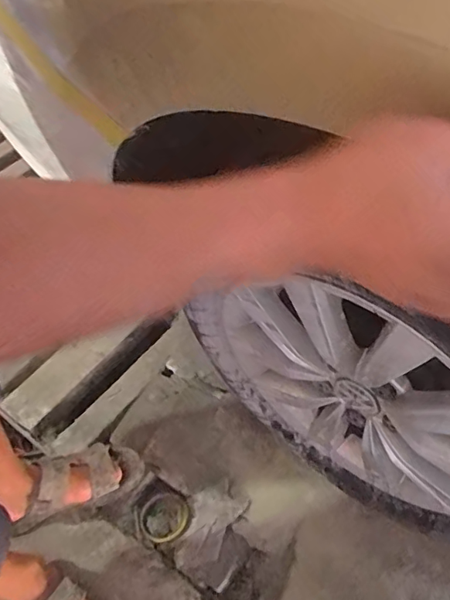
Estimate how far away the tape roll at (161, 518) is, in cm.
87.8
